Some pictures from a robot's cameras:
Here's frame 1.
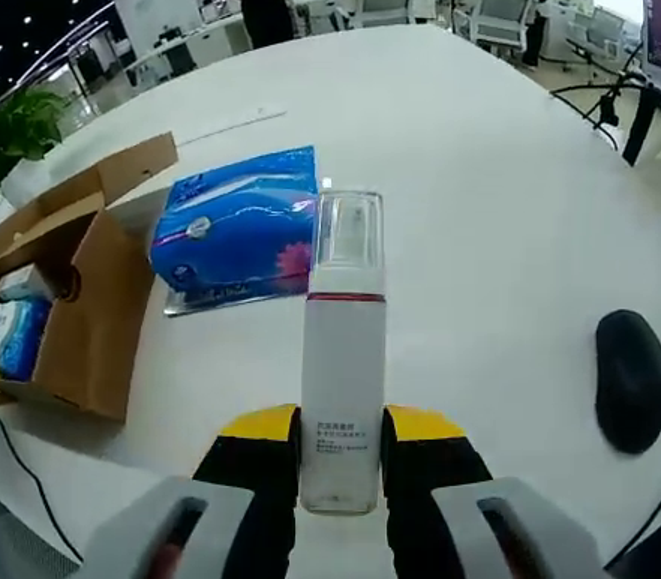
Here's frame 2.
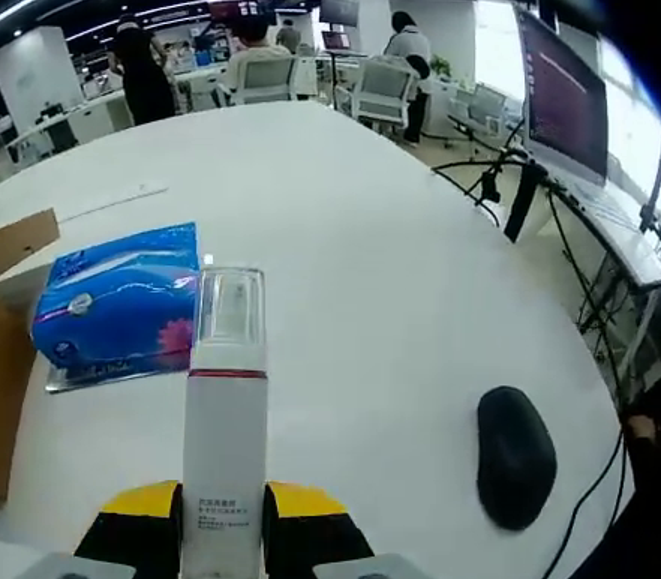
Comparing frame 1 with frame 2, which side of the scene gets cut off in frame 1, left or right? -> Right
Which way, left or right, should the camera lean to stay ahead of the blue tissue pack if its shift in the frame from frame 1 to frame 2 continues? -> Left
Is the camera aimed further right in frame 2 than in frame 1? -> Yes
